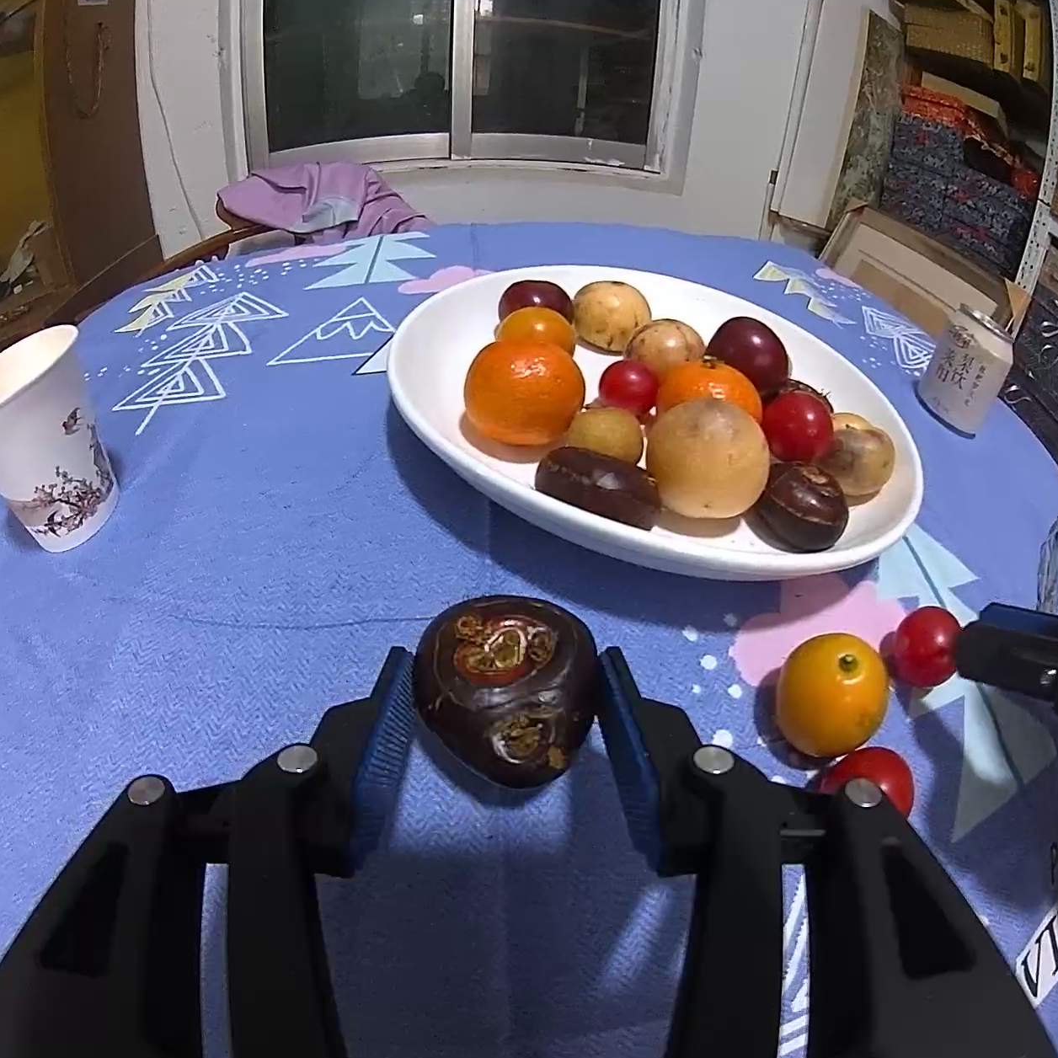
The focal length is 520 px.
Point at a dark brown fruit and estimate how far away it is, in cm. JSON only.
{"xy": [504, 672], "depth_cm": 10.6}
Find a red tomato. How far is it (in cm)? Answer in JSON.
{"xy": [925, 638], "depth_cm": 13.4}
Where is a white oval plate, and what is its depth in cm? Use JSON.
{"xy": [443, 334], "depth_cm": 24.6}
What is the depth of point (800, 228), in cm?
116.5
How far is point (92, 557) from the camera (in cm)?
17.1
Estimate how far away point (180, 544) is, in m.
0.179
